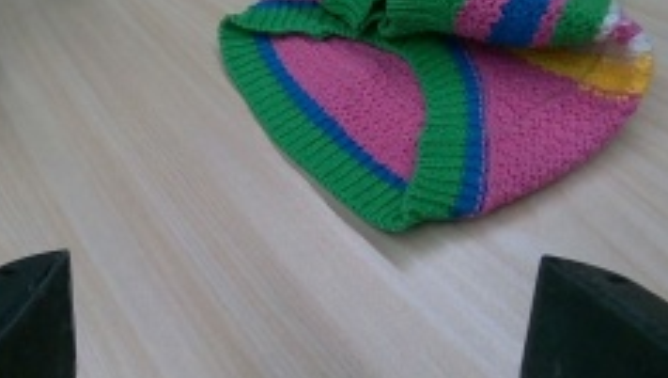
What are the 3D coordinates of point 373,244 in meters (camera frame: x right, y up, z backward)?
(0.013, -0.020, -0.222)

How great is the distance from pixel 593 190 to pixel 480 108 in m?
0.049

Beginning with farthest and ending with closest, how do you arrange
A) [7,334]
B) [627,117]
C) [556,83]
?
[556,83], [627,117], [7,334]

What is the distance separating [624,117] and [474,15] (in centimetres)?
6.2

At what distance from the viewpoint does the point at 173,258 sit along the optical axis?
0.744 ft

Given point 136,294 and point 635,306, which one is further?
point 136,294

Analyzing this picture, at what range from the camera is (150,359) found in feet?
0.663

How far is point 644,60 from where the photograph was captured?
23.0 cm

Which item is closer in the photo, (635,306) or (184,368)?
(635,306)

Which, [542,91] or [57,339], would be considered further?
[542,91]

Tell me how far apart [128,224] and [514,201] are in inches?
5.74

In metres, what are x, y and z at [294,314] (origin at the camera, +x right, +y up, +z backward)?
(-0.014, -0.043, -0.209)

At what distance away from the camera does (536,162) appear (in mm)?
224

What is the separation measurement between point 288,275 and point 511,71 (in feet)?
0.390

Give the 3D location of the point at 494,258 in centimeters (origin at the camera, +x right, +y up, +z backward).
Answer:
(5.3, -2.4, -21.5)

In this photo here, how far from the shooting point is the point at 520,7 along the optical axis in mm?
233

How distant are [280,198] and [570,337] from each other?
0.157m

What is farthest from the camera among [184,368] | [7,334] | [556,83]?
[556,83]

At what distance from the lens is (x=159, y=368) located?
0.200 metres

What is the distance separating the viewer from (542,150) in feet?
0.746

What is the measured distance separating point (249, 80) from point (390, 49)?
62 millimetres

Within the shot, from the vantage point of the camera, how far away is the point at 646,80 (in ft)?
0.743

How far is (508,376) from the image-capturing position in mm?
190
